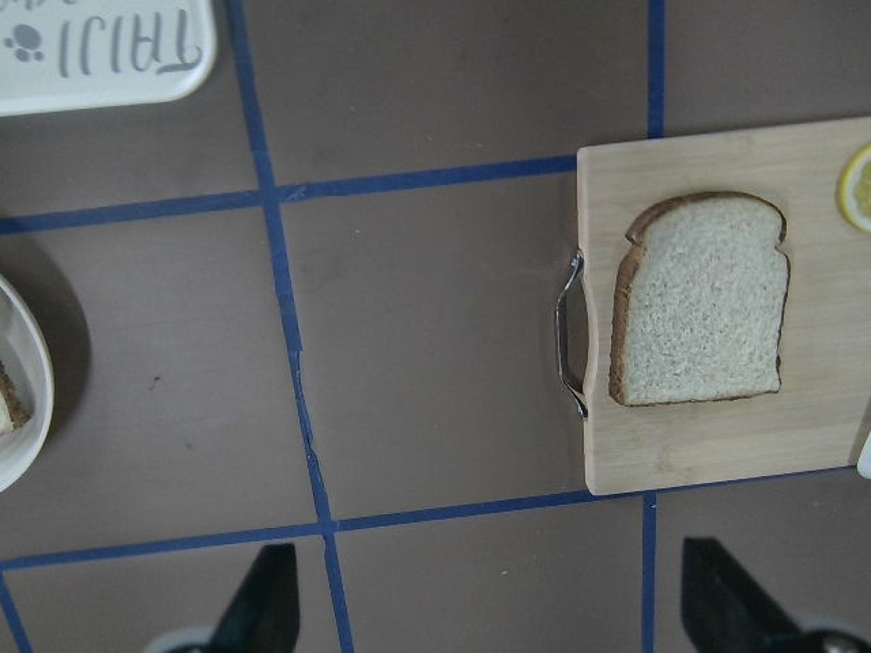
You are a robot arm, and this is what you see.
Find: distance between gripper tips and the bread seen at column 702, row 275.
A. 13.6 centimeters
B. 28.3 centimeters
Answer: B
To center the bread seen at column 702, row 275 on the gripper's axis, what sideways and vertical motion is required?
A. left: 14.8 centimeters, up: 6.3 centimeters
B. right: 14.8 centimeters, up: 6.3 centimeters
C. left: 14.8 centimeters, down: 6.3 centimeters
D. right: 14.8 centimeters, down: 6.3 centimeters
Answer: B
